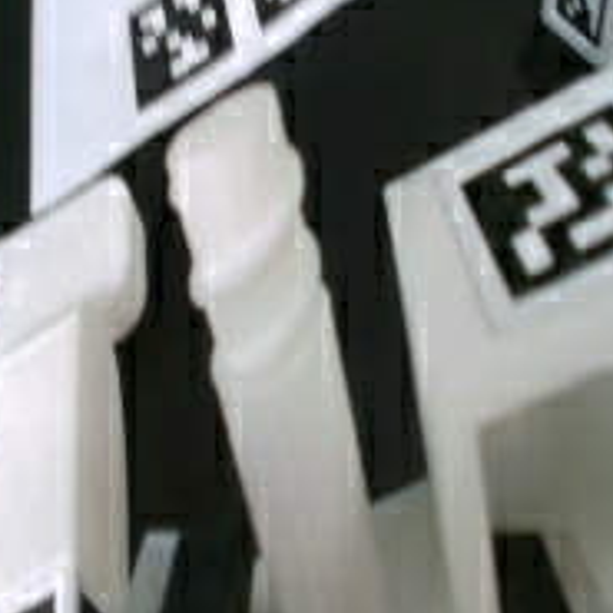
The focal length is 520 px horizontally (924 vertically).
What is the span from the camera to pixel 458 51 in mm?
212

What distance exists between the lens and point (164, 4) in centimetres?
27.3

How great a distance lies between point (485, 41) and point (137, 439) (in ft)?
0.52

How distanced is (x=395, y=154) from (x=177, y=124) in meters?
0.10

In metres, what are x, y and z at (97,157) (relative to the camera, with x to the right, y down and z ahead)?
(-0.096, -0.039, 0.244)

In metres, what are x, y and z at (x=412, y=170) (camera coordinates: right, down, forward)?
(0.040, -0.029, 0.196)

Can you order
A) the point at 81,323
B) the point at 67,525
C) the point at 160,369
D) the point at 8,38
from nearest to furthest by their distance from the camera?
the point at 67,525, the point at 81,323, the point at 160,369, the point at 8,38

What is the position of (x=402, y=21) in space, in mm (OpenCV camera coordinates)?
(42, -70, 226)

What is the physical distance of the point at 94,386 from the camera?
0.567 feet

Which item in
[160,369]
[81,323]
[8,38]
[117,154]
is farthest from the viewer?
[8,38]

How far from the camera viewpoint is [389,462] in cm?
16.1

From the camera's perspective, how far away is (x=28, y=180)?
251mm

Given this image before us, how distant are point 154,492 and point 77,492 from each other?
0.100 feet

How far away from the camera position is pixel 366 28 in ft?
0.76

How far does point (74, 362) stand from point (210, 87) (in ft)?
0.34

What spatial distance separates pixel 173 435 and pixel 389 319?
0.08 m

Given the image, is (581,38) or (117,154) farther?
(117,154)

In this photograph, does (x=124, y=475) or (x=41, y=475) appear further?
(x=124, y=475)

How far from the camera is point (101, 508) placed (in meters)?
0.16

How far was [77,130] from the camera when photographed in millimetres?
255

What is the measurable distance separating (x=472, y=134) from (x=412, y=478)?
8.2 centimetres

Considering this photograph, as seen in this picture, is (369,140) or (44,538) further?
(369,140)

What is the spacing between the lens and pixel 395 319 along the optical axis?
6.96 inches
